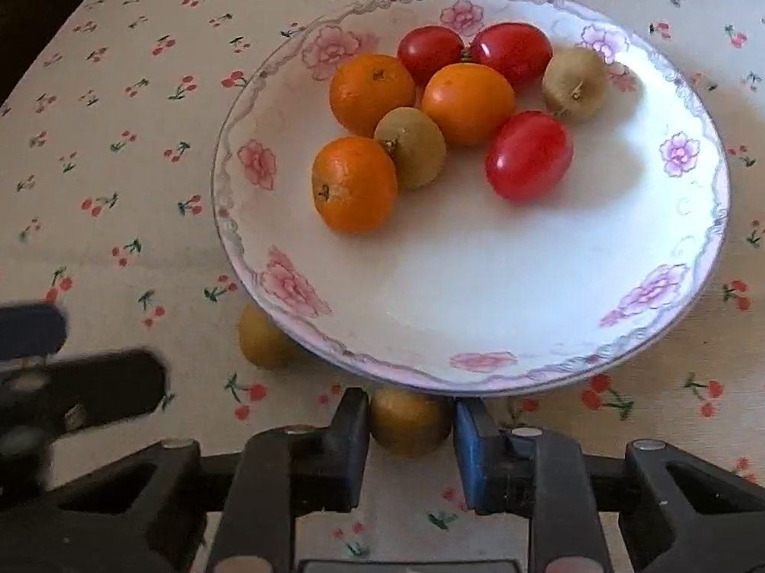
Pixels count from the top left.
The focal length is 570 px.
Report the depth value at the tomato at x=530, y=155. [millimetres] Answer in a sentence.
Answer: Seen from the camera, the tomato at x=530, y=155 lies at a depth of 193 millimetres.
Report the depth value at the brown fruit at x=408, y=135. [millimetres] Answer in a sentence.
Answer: Seen from the camera, the brown fruit at x=408, y=135 lies at a depth of 194 millimetres.
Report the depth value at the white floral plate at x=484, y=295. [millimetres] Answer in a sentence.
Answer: Seen from the camera, the white floral plate at x=484, y=295 lies at a depth of 192 millimetres.
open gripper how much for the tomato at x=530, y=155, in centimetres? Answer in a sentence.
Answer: The tomato at x=530, y=155 has a width of 2.8 centimetres.
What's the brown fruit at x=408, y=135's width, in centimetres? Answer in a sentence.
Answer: The brown fruit at x=408, y=135 measures 2.0 centimetres across.
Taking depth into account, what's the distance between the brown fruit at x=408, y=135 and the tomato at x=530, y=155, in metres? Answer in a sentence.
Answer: The segment joining the brown fruit at x=408, y=135 and the tomato at x=530, y=155 has a length of 0.044 metres.
